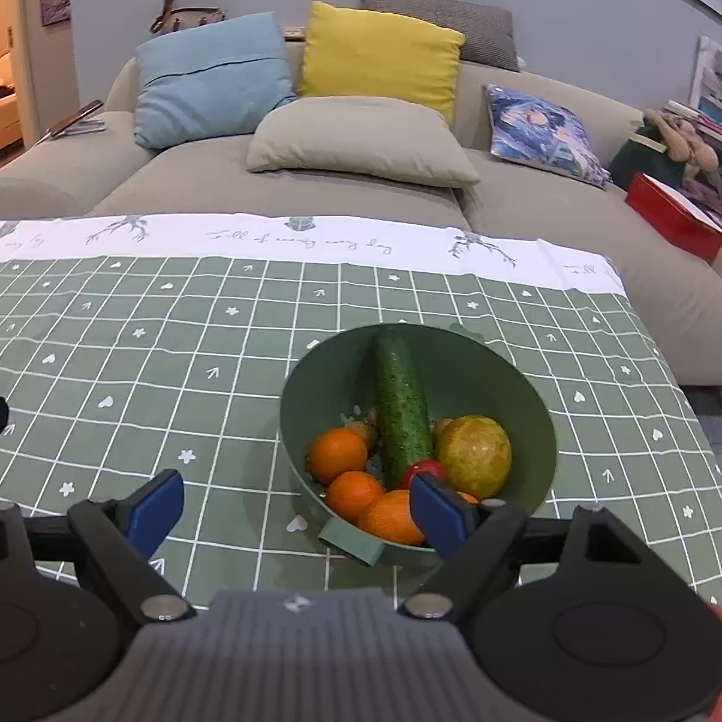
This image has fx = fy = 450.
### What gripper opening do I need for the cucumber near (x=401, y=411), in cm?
3.8

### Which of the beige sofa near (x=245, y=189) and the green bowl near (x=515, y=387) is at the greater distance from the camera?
beige sofa

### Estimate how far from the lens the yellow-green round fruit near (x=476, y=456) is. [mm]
292

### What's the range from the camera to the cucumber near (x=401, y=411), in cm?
31.9

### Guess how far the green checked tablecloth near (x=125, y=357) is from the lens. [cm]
44.4

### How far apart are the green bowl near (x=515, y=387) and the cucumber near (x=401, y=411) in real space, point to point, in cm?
9.6

